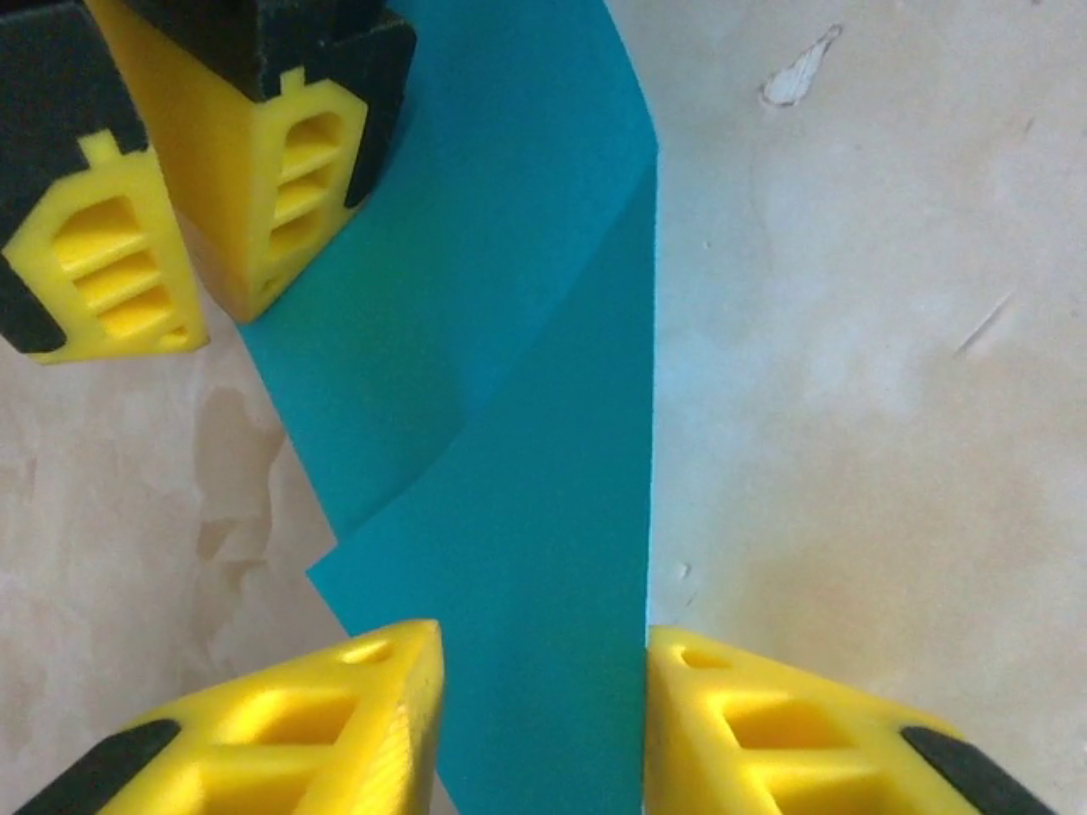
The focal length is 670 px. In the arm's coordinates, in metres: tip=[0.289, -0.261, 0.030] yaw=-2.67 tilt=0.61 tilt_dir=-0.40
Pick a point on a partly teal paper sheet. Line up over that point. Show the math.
Partly teal paper sheet: pixel (454, 364)
Going straight down, the gripper lands at: (570, 630)
Error right in the picture ≈ -0.021 m
Error up in the picture ≈ 0.042 m
Picture right, in the arm's axes = (cos(yaw), sin(yaw)) = (cos(-2.67), sin(-2.67)) = (-0.891, -0.454)
Picture up, in the arm's axes = (-sin(yaw), cos(yaw)) = (0.454, -0.891)
Move = error right × picture right + error up × picture up = -0.021 × (-0.891, -0.454) + 0.042 × (0.454, -0.891) = (0.038, -0.028) m
New position = tip + move = (0.289, -0.261) + (0.038, -0.028) = (0.327, -0.289) m
Length of the move = √(0.038² + (-0.028)²) = 0.047 m
Lined up to begin with (within 0.02 m)? 0.047 ≥ 0.02, so no
